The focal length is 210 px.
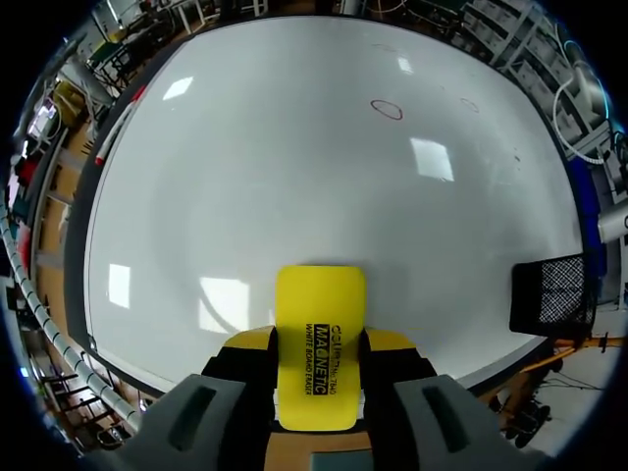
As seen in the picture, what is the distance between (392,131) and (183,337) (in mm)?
245

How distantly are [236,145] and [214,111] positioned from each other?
0.207 feet

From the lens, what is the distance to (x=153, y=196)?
141 millimetres

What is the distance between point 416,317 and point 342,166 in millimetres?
126

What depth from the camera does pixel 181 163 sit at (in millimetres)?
148

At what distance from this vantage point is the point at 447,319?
131 mm

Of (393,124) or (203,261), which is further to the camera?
(393,124)

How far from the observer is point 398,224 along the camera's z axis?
0.471 ft

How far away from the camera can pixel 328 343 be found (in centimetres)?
9.4

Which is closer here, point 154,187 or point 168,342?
point 168,342

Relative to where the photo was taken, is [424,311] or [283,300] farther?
[424,311]

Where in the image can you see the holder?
[555,291]

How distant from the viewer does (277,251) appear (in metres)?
0.14

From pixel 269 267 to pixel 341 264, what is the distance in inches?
1.91

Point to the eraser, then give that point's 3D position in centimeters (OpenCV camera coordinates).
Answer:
(320, 328), at (0.1, 4.3, 9.5)

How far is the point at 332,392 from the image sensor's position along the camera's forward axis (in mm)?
88

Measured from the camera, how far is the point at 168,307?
125 millimetres

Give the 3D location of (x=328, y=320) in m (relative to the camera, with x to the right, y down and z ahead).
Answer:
(0.004, 0.039, 0.096)

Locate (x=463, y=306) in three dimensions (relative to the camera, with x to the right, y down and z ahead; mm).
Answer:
(119, 54, 133)
